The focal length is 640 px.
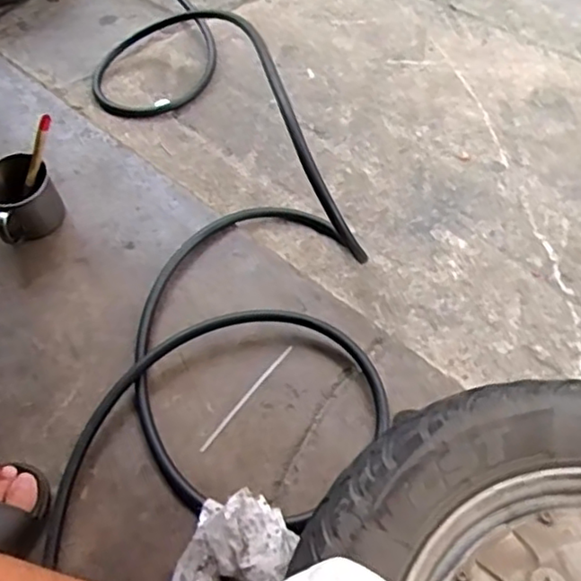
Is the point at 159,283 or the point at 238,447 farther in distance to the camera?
the point at 159,283

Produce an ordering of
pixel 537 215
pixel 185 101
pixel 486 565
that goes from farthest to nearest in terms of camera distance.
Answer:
pixel 185 101, pixel 537 215, pixel 486 565

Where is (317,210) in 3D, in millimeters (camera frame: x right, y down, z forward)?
(37, -113, 902)

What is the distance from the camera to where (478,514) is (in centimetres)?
44.4

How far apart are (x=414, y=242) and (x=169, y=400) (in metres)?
0.39

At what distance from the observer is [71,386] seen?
0.74m

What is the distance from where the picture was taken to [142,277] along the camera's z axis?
803 mm

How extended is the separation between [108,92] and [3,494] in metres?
0.65

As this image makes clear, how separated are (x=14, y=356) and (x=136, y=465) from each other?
0.694 ft

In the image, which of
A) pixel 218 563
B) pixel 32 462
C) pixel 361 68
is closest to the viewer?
pixel 218 563

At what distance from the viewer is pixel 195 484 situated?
2.232 feet

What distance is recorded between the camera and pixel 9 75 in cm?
103.0

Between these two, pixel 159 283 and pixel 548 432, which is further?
pixel 159 283

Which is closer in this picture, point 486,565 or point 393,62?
point 486,565

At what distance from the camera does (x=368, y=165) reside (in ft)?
3.16

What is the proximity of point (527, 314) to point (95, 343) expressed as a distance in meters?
0.53

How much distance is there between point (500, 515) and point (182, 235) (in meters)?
0.53

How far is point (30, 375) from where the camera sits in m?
0.74

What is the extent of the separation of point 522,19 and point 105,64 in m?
0.88

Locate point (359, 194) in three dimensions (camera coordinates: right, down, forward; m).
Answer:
(0.098, -0.139, 0.925)

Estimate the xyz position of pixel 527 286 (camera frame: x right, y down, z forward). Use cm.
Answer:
(29.9, -0.6, 84.5)

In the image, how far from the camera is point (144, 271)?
0.81 metres

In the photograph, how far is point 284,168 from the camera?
0.94m
